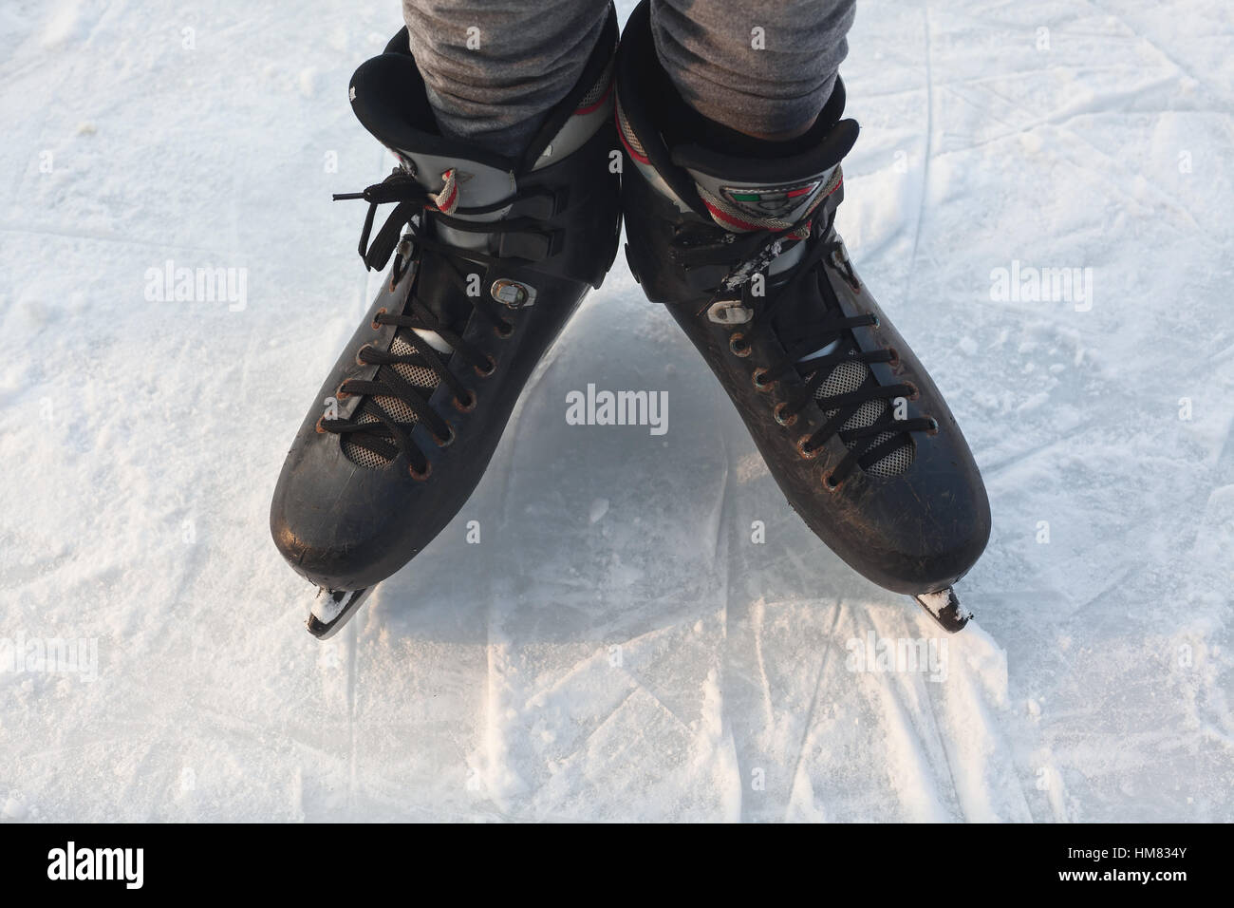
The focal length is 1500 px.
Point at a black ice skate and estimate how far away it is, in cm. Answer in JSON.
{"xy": [443, 327], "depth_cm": 78.7}
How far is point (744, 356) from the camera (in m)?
0.797
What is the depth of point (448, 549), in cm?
82.3
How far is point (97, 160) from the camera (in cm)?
102.1
